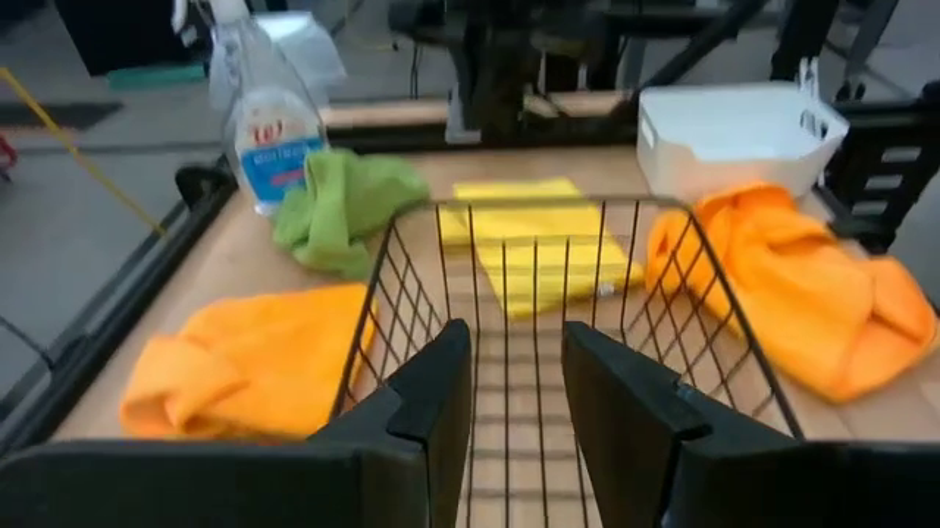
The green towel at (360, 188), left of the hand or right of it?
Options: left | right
left
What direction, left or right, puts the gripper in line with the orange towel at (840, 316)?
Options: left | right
right
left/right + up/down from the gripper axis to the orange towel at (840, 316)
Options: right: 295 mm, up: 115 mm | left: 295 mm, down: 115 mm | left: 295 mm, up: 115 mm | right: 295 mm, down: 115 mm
right: 295 mm, down: 115 mm
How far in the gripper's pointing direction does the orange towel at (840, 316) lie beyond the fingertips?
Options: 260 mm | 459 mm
260 mm
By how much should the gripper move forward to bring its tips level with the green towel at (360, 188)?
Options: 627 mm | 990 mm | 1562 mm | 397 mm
397 mm
